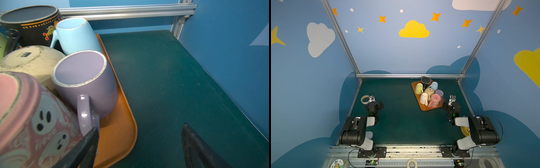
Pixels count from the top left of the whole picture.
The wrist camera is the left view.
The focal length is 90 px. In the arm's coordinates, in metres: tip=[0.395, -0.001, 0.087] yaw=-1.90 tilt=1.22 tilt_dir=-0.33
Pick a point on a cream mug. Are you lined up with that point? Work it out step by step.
Cream mug: at (29, 58)
Where the gripper would land, going straight down: (133, 144)
Error right in the image ≈ -0.157 m
Error up in the image ≈ 0.087 m
Image right, in the arm's axes = (cos(yaw), sin(yaw)) = (cos(-1.90), sin(-1.90)) = (-0.323, -0.946)
Image up, in the arm's axes = (-sin(yaw), cos(yaw)) = (0.946, -0.323)
Move = error right * image right + error up * image up = -0.157 * (-0.323, -0.946) + 0.087 * (0.946, -0.323) = (0.133, 0.120) m
Target = tip + move = (0.395, -0.001) + (0.133, 0.120) = (0.528, 0.119) m
Length of the move = sqrt(0.133^2 + 0.120^2) = 0.179 m
Lined up (within 0.02 m)? 0.179 >= 0.02, so no
